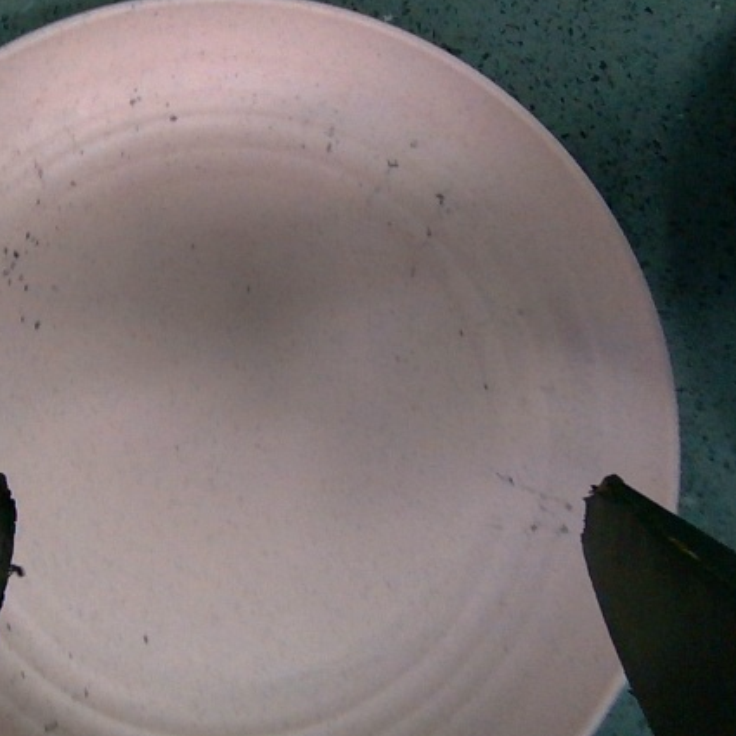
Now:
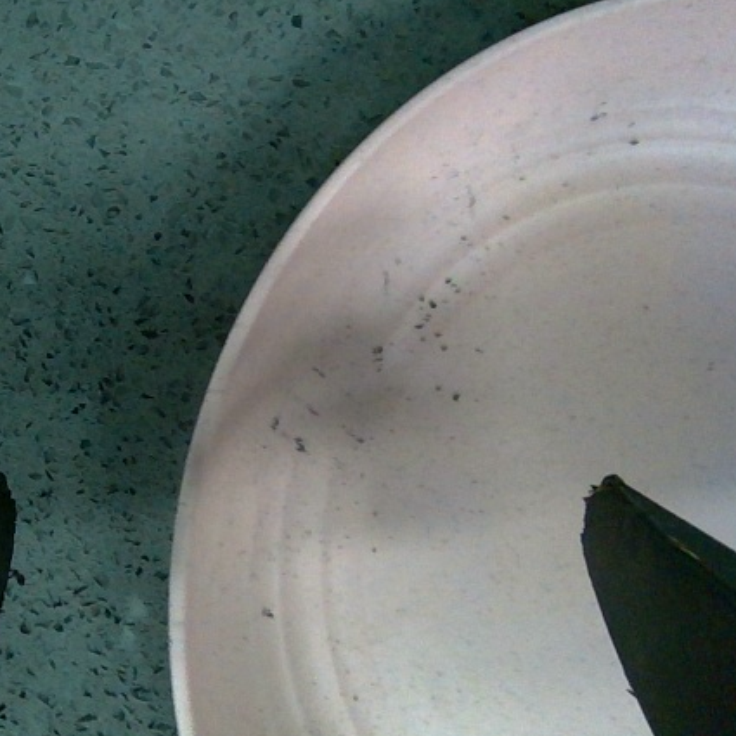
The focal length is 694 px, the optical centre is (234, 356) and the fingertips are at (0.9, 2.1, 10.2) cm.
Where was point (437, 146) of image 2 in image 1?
out of view
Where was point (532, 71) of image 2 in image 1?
[52, 68]
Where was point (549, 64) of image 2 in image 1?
[65, 62]
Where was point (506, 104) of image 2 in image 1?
[42, 95]
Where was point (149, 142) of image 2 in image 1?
out of view
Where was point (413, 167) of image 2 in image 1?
out of view
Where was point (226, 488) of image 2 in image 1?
out of view
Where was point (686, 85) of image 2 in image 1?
[200, 72]
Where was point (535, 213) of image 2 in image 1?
[98, 179]
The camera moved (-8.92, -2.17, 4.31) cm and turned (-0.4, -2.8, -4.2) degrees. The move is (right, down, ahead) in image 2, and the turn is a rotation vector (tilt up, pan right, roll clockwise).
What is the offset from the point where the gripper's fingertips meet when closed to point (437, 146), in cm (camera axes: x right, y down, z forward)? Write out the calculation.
Same point in image 1: out of view, so can't triangulate
Depth ≈ 12.9 cm
Right of the camera = (x - centre x) × depth / focal length = (437 - 234) × 12.9 / 694 = 3.8 cm
Down from the camera = (y - centre y) × depth / focal length = (146 - 356) × 12.9 / 694 = -3.9 cm
Offset = (right, down, depth) - fingertips = (3.8, -3.9, 12.9) - (0.9, 2.1, 10.2) = (2.9, -6.0, 2.7) cm
Between the fingers? no
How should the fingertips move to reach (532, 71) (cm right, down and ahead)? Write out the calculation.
Same point in image 1: (52, 68)
Lens distortion: small
With the camera's turn undone = (52, 68) rotated by (0.4, 2.8, 4.2) degrees = (109, 54)
Parallax in x = 109 - 532 = -423 px
Pixels from centre = 109 - 234 = -125 px
Depth = (focal length × move right - pixels from centre × move ahead) / parallax = (694 × (-8.92) - (-125) × 4.31) / (-423) = (-6190.48 - (-538.75)) / (-423) = -5651.73 / (-423) = 13.4 cm
Right of the camera = (x - centre x) × depth / focal length = (532 - 234) × 13.4 / 694 = 5.8 cm
Down from the camera = (y - centre y) × depth / focal length = (71 - 356) × 13.4 / 694 = -5.5 cm
Offset = (right, down, depth) - fingertips = (5.8, -5.5, 13.4) - (0.9, 2.1, 10.2) = (4.9, -7.6, 3.2) cm
Between the fingers? no
